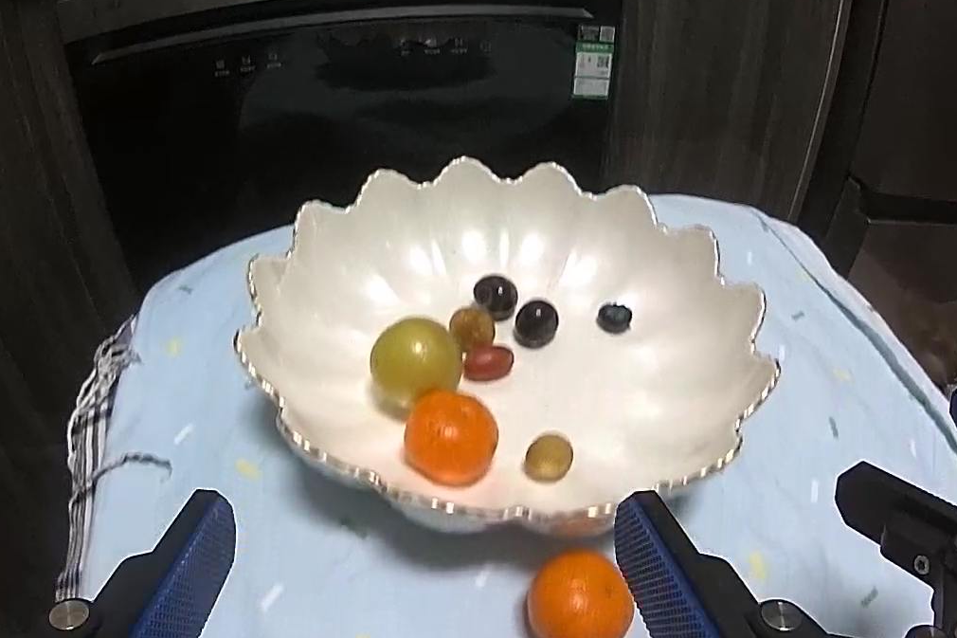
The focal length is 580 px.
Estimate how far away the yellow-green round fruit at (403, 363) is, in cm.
28.7
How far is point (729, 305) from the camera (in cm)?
30.1
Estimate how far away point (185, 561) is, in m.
0.088
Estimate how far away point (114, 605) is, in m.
0.073
